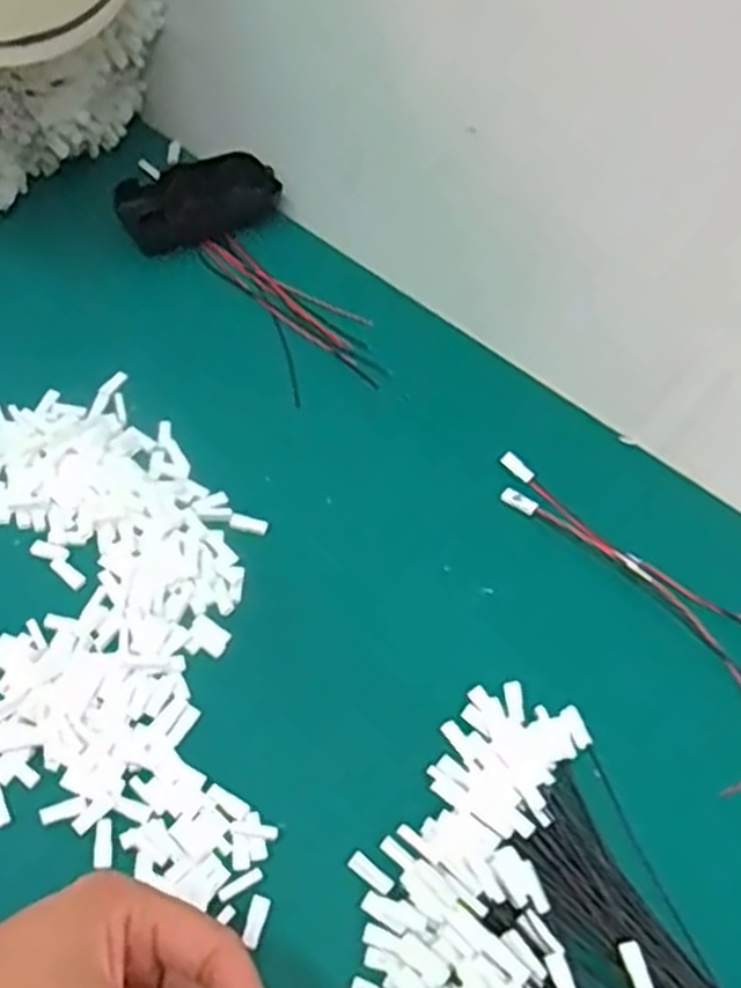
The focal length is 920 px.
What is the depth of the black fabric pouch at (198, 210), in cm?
62.0
